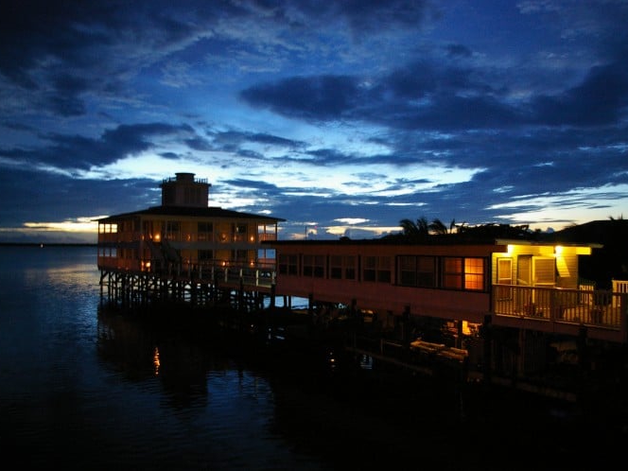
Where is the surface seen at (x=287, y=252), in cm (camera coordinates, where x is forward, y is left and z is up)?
(3205, 155, -101)

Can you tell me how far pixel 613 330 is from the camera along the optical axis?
17219 mm

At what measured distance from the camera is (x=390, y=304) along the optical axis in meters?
25.2

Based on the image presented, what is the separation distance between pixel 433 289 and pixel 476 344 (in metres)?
2.74

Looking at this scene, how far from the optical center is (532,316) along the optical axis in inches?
755

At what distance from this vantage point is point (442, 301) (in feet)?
74.7

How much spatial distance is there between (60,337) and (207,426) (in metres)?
24.4

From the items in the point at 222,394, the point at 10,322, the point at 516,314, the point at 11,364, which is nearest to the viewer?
the point at 516,314

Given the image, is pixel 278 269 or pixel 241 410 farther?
pixel 278 269

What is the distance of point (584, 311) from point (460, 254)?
515 centimetres

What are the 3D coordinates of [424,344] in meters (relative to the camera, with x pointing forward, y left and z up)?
(24.12, -4.77, -4.73)

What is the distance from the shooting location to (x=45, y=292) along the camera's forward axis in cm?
7675

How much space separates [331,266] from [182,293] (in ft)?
87.7

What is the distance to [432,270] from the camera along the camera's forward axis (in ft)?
76.1

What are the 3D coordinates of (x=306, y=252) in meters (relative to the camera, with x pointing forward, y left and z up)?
(30.51, 0.39, -0.96)

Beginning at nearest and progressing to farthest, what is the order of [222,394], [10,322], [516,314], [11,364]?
[516,314] → [222,394] → [11,364] → [10,322]

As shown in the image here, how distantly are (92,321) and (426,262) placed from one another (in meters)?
35.4

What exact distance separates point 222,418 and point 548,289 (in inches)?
509

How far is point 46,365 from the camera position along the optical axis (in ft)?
101

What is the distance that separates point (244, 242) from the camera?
181 ft

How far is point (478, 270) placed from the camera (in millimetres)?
21454

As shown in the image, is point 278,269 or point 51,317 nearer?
point 278,269

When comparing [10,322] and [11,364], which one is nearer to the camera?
[11,364]
